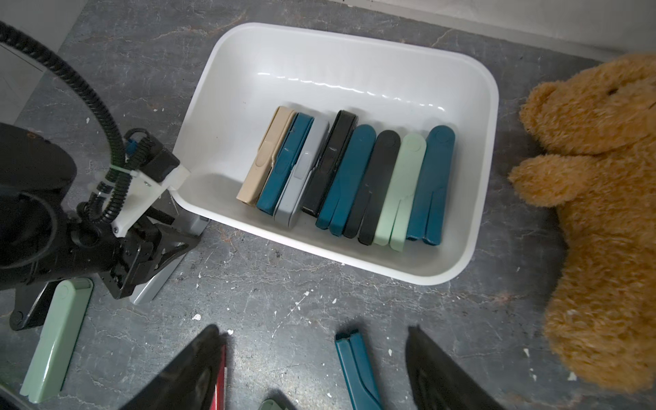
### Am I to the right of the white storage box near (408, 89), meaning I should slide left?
No.

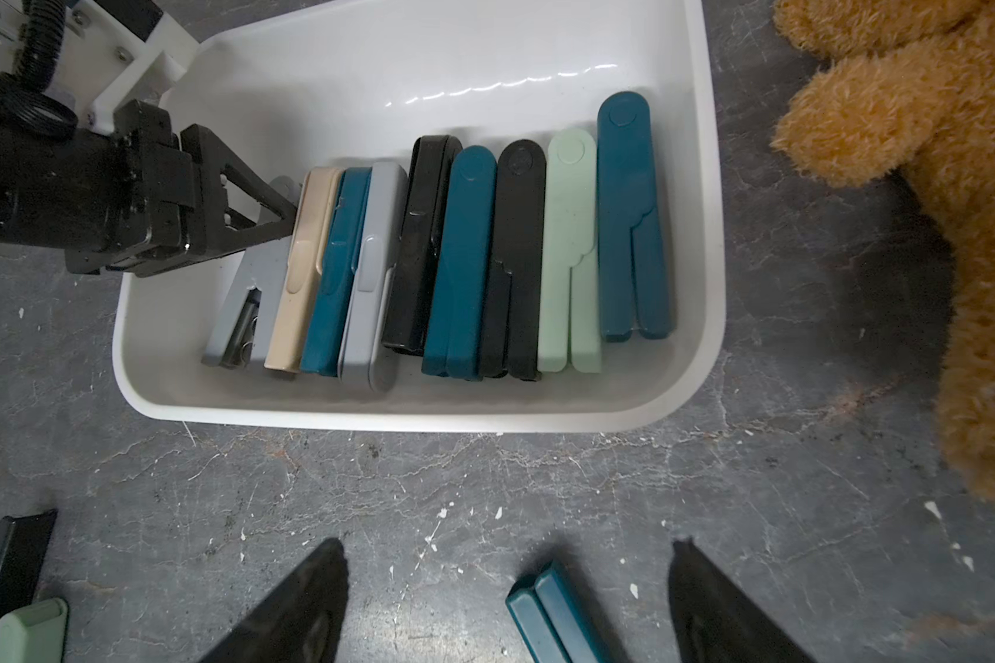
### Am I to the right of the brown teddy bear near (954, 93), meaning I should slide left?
No.

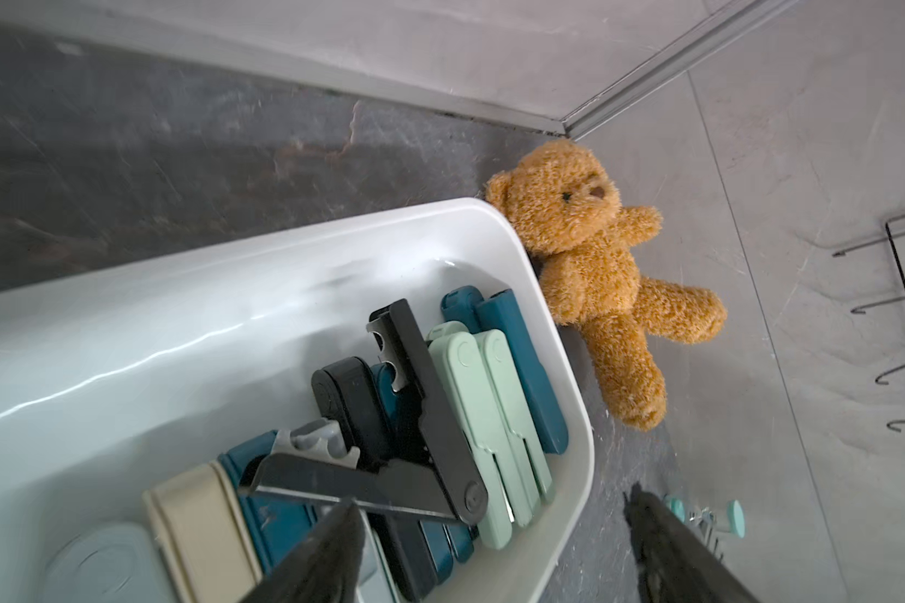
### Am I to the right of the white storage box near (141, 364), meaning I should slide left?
Yes.

